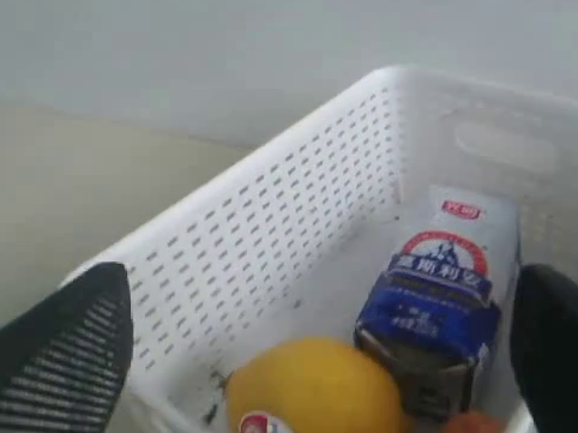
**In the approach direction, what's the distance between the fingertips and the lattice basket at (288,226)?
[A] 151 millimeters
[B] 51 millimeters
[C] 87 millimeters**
[A] 151 millimeters

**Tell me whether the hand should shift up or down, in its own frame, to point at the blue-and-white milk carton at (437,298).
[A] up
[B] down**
[B] down

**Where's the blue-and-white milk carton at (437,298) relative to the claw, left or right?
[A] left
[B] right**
[B] right

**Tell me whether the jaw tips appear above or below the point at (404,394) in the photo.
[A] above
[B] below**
[A] above

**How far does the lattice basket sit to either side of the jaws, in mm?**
Left 13 millimeters

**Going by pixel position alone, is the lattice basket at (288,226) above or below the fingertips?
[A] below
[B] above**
[B] above

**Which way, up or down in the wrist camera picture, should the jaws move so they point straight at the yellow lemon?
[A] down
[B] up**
[A] down

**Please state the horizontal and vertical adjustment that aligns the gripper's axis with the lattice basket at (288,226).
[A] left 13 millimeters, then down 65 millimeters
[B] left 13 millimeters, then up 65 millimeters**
[A] left 13 millimeters, then down 65 millimeters

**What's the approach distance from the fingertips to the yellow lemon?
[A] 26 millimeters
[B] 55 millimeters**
[B] 55 millimeters

